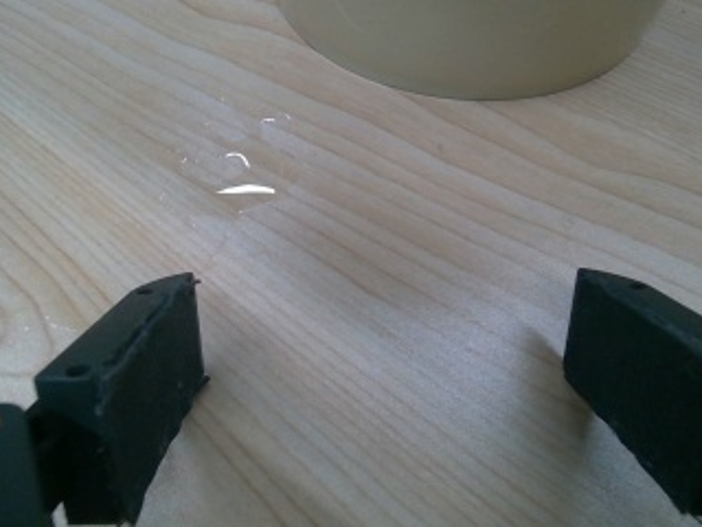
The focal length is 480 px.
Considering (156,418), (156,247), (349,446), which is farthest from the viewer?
(156,247)

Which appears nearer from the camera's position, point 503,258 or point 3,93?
point 503,258

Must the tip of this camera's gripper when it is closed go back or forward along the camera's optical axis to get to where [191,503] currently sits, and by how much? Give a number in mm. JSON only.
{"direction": "back", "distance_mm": 23}

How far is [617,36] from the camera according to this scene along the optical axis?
0.14 meters

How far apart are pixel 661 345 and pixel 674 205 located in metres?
0.08

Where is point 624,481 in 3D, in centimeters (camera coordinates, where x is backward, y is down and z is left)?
(-9.3, 4.2, -5.3)

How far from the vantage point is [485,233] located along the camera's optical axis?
0.392 feet

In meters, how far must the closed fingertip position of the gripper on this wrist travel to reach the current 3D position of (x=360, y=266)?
0.008

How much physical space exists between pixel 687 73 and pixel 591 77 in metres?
0.03

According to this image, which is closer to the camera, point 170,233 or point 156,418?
point 156,418

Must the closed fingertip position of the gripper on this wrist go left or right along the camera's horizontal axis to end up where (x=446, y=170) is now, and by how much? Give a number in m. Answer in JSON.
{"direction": "right", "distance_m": 0.019}

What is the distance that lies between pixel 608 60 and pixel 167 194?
134mm

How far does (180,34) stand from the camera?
0.510ft

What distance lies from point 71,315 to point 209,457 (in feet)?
0.15

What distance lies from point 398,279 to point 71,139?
0.10 metres

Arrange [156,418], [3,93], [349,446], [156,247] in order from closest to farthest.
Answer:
[156,418], [349,446], [156,247], [3,93]

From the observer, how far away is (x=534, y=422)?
98 millimetres

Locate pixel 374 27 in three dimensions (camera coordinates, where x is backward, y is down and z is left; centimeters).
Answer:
(-13.2, -6.6, -0.6)

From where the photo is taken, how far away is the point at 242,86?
14.4 centimetres

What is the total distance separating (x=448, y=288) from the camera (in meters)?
0.11

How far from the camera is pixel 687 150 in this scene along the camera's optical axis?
0.13 meters

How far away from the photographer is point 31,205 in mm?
121

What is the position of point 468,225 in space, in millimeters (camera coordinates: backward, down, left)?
(-121, -10, -30)

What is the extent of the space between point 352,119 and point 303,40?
0.126 feet

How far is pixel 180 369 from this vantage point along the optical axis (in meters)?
0.08

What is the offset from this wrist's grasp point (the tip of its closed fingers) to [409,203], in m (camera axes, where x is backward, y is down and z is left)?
(-0.011, -0.022, -0.008)

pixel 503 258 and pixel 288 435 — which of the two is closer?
pixel 288 435
